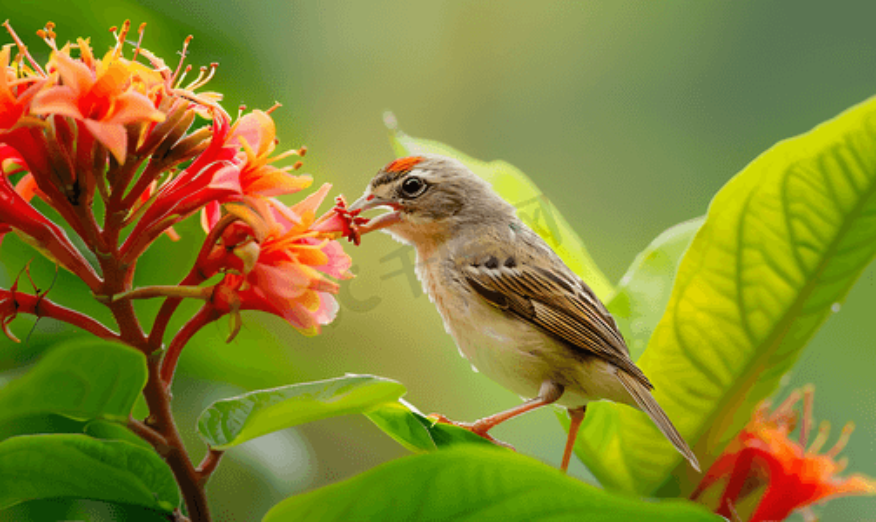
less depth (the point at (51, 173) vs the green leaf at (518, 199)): the point at (51, 173)
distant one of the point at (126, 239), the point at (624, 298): the point at (624, 298)
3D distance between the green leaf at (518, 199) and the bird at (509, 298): 29 millimetres
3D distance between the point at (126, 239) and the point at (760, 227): 147 millimetres
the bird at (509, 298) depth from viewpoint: 344 millimetres
